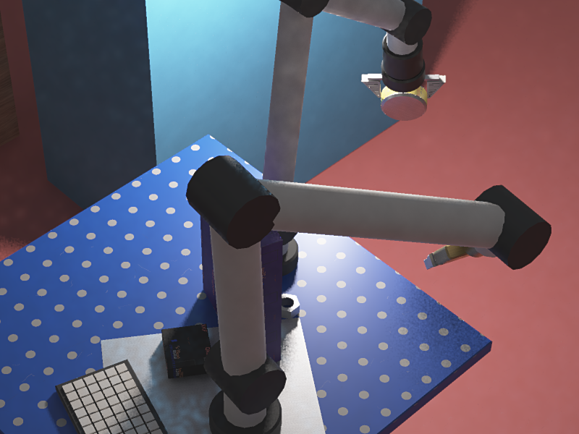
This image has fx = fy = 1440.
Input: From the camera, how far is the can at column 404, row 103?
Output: approx. 2.63 meters
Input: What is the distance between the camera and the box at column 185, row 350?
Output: approx. 2.43 meters
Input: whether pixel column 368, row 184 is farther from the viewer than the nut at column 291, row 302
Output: yes
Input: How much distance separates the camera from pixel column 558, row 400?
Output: approx. 3.23 meters
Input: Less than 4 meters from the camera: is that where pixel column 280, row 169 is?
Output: yes
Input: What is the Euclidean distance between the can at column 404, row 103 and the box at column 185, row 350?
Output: approx. 0.61 meters
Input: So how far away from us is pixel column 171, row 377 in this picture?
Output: approx. 2.42 meters
